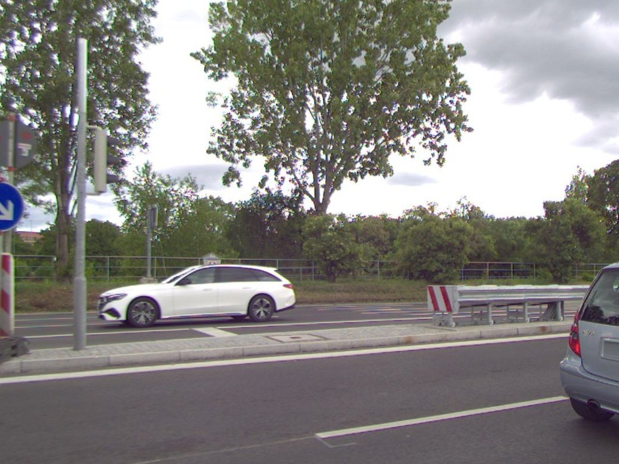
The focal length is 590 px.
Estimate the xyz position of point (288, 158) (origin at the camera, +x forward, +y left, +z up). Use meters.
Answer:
(34.96, 1.16, 4.11)

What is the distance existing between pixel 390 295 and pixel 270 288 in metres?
14.9

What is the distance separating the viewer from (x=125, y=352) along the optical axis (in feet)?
26.6

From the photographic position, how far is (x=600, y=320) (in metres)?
4.09

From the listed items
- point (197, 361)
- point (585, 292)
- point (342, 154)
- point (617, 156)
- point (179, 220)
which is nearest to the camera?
point (585, 292)

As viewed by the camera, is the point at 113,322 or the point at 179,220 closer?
the point at 113,322

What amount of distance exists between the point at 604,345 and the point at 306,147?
105 ft

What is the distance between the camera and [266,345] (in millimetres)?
8965

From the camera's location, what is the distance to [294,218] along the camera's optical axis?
37.9m

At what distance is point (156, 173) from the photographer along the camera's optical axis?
3916 centimetres

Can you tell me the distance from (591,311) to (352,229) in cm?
2635

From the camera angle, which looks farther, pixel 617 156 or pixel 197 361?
pixel 617 156

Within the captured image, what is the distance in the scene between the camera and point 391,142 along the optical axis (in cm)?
3226

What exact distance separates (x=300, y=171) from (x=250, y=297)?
2569 centimetres

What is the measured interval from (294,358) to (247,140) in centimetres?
2719

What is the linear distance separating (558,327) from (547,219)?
113ft

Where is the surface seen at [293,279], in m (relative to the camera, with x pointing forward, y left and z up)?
(16.05, 0.41, -1.25)

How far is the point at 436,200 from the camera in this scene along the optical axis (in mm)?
41259

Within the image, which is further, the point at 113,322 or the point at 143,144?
the point at 143,144

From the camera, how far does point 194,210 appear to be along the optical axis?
38576mm

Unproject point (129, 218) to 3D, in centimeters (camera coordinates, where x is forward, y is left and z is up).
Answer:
(3778, 1104, 77)

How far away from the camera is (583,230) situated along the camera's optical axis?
3652cm

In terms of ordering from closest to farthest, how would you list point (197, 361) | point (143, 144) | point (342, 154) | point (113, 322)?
point (197, 361)
point (113, 322)
point (143, 144)
point (342, 154)
